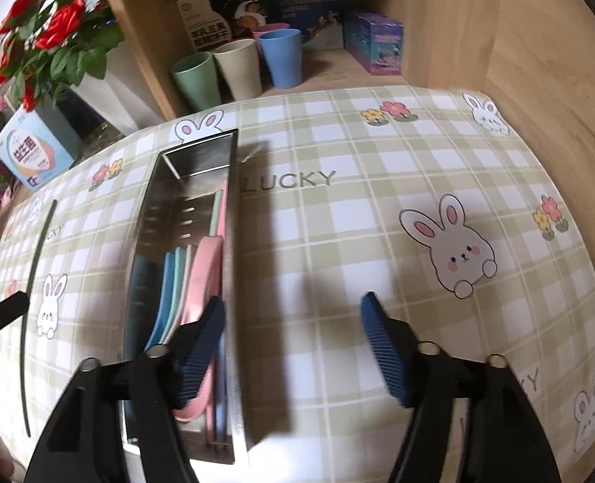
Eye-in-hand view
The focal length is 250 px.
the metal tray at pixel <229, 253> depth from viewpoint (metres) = 0.165
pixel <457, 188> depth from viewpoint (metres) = 0.217
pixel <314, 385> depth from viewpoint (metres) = 0.150
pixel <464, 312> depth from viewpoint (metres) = 0.160
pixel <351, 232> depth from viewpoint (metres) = 0.205
